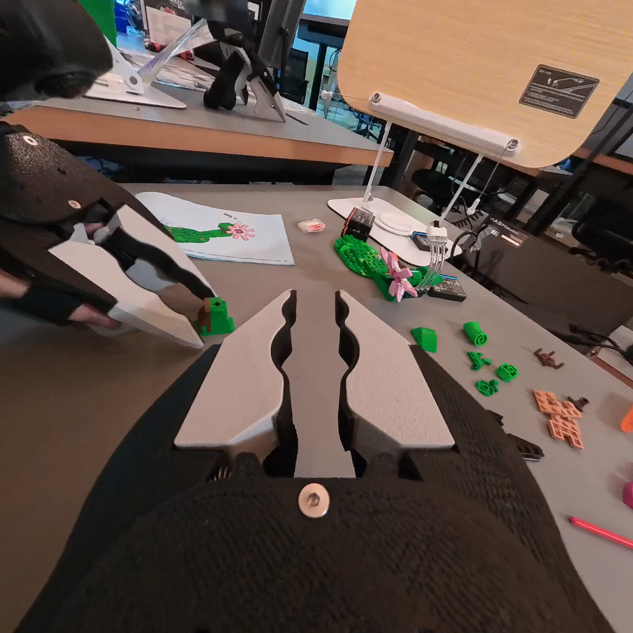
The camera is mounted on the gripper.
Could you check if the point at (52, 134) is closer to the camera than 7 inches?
Nope
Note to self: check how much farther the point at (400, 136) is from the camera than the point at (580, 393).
60.3 inches
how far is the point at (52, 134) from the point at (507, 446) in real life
19.1 inches
